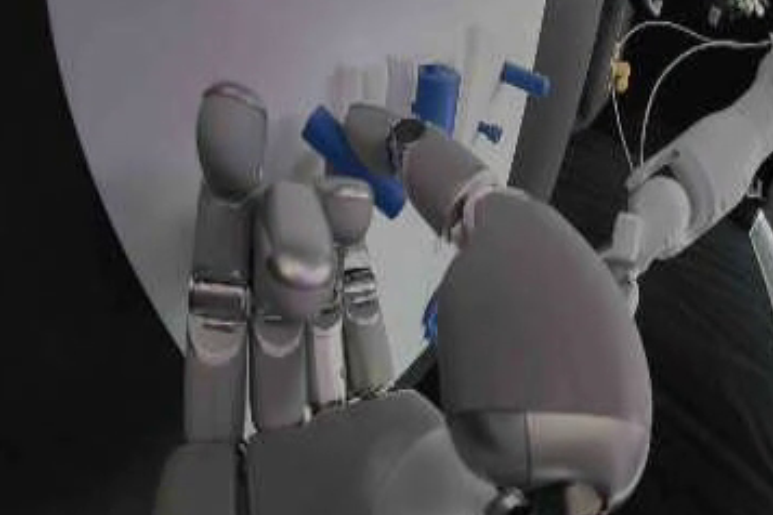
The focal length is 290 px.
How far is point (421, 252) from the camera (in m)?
0.26
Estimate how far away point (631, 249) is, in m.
0.31
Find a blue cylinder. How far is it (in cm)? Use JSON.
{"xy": [436, 85], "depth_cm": 14.3}
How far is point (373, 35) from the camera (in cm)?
13.7
